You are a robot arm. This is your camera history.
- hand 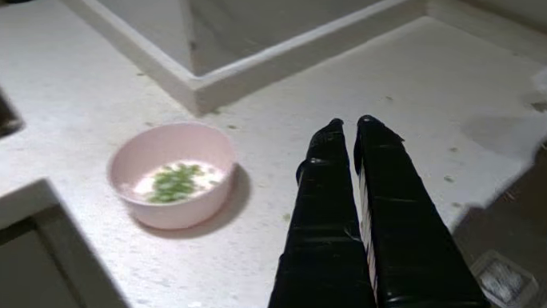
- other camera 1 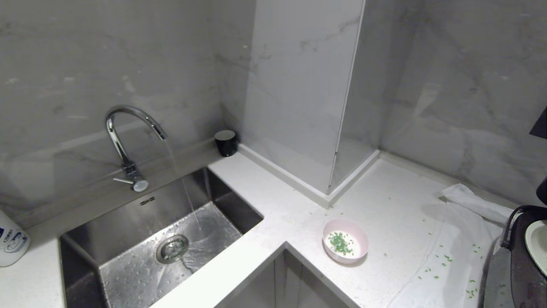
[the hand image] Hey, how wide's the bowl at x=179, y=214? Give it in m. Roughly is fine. 0.12 metres.
